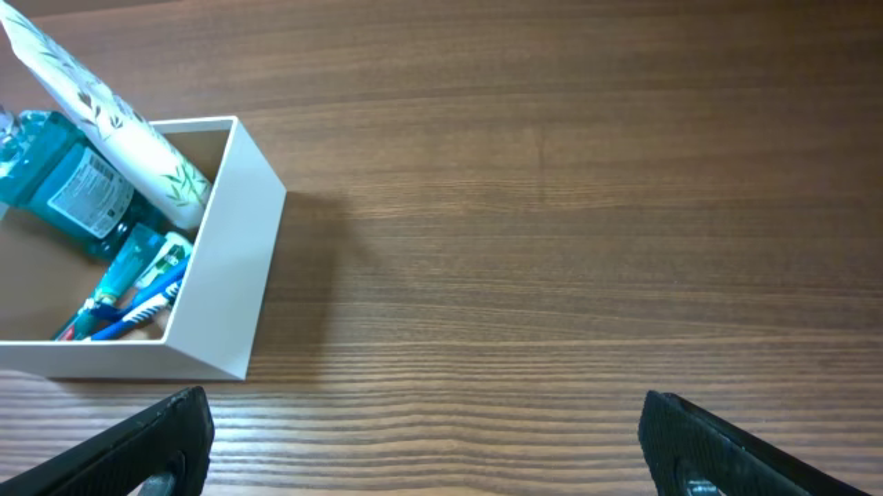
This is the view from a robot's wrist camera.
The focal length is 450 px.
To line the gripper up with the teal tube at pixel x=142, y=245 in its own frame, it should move 24.4 centimetres to the left and 8.0 centimetres down.
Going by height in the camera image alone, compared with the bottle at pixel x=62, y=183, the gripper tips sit lower.
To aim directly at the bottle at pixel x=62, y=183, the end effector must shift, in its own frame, down.
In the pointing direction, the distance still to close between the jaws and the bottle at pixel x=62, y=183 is 25.4 centimetres.
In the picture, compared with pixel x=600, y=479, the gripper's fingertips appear higher.
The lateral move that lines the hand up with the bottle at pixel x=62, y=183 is 28.8 centimetres to the left.
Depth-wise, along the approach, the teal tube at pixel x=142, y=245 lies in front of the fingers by 25.9 centimetres.
